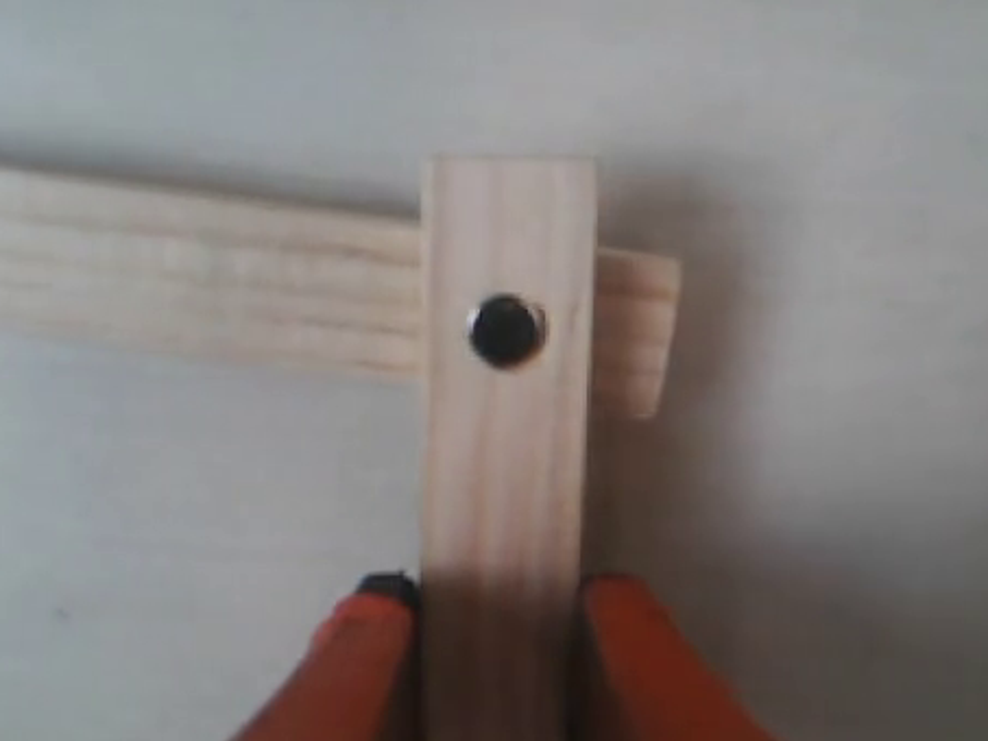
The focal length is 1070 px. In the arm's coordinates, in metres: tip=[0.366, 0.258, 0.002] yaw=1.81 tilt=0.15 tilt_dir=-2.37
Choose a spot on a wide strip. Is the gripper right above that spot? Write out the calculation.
Wide strip: pixel (507, 458)
Going straight down, the gripper lands at: (502, 654)
Error right in the image ≈ 0.000 m
Error up in the image ≈ 0.026 m
Image right, in the arm's axes = (cos(yaw), sin(yaw)) = (cos(1.81), sin(1.81)) = (-0.237, 0.972)
Image up, in the arm's axes = (-sin(yaw), cos(yaw)) = (-0.972, -0.237)
Move = error right × image right + error up × image up = 0.000 × (-0.237, 0.972) + 0.026 × (-0.972, -0.237) = (-0.025, -0.006) m
Target = tip + move = (0.366, 0.258) + (-0.025, -0.006) = (0.341, 0.252) m
Length of the move = √((-0.025)² + (-0.006)²) = 0.026 m
Lined up (within 0.02 m)? 0.026 ≥ 0.02, so no
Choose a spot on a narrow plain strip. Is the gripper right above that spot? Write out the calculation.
Narrow plain strip: pixel (121, 262)
Going straight down, the gripper lands at: (502, 654)
Error right in the image ≈ -0.045 m
Error up in the image ≈ 0.041 m
Image right, in the arm's axes = (cos(yaw), sin(yaw)) = (cos(1.81), sin(1.81)) = (-0.237, 0.972)
Image up, in the arm's axes = (-sin(yaw), cos(yaw)) = (-0.972, -0.237)
Move = error right × image right + error up × image up = -0.045 × (-0.237, 0.972) + 0.041 × (-0.972, -0.237) = (-0.029, -0.053) m
Target = tip + move = (0.366, 0.258) + (-0.029, -0.053) = (0.337, 0.205) m
Length of the move = √((-0.029)² + (-0.053)²) = 0.060 m
Lined up (within 0.02 m)? 0.060 ≥ 0.02, so no
